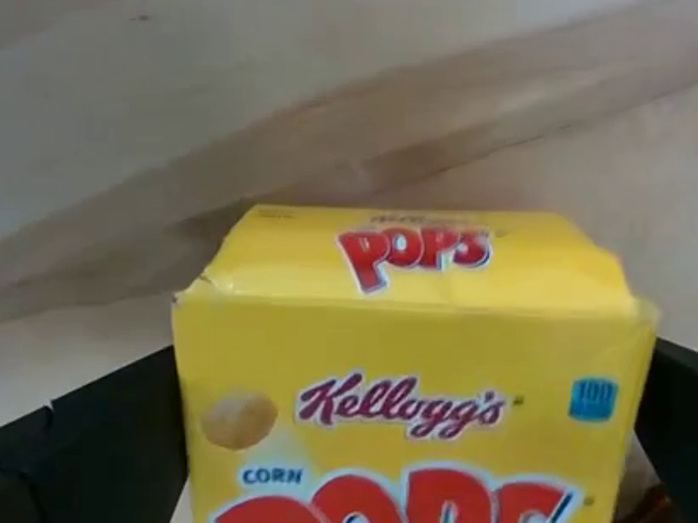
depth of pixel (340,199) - 11.9 cm
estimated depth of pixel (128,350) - 13.9 cm
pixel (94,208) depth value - 12.6 cm
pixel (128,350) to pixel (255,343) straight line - 7.0 cm
